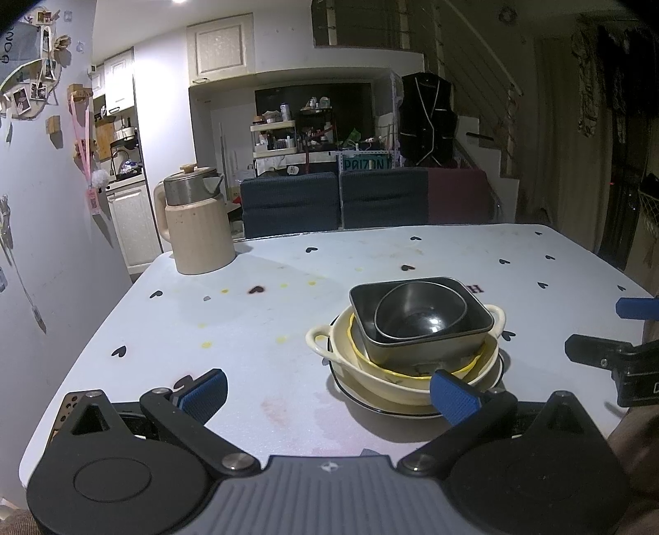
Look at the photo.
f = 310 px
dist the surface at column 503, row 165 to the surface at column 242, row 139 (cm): 222.7
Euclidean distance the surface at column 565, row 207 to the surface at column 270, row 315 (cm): 324.4
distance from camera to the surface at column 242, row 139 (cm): 226.1
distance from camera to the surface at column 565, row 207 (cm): 232.7
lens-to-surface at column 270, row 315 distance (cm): 48.3
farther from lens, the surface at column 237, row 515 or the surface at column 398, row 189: surface at column 398, row 189
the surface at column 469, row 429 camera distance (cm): 6.9
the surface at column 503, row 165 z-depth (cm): 214.4
